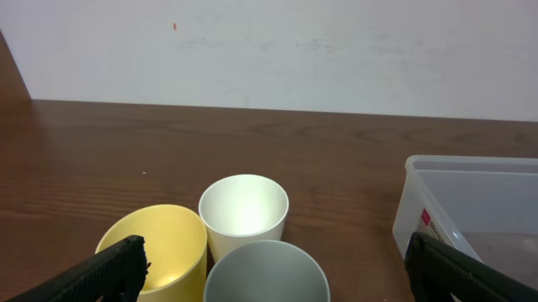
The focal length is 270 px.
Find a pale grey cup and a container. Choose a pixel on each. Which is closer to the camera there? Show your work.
Pale grey cup: pixel (267, 272), depth ≈ 20.7 cm
Container: pixel (469, 200), depth ≈ 30.3 cm
Compare the depths: 20.7 < 30.3
Closer: pale grey cup
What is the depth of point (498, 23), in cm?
49.7
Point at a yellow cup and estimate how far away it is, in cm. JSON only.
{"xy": [171, 226], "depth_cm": 23.0}
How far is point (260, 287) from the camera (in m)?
0.212
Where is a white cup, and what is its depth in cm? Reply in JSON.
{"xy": [244, 205], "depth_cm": 27.4}
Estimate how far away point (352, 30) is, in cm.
50.9
